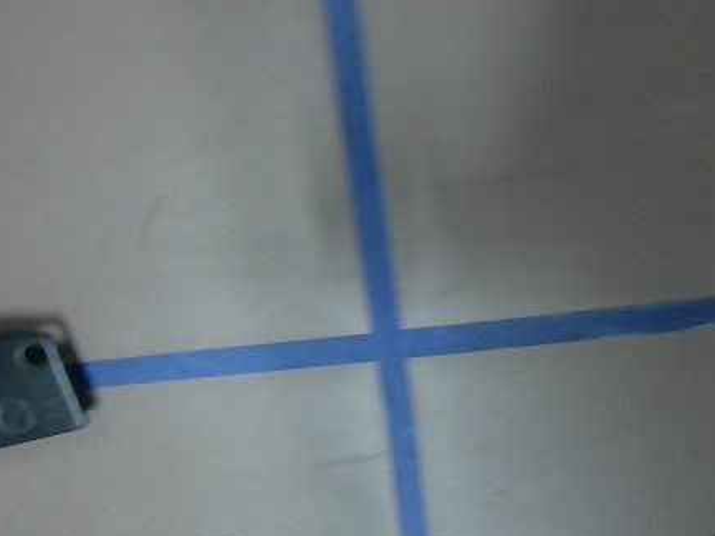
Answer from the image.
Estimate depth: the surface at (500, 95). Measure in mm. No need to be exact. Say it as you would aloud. two hundred forty-one millimetres
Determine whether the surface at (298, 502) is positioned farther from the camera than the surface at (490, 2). yes
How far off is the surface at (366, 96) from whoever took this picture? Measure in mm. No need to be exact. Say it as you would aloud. two hundred forty-seven millimetres
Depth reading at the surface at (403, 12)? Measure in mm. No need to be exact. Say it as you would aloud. two hundred forty millimetres
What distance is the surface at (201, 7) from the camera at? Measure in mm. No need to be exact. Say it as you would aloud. two hundred forty-nine millimetres
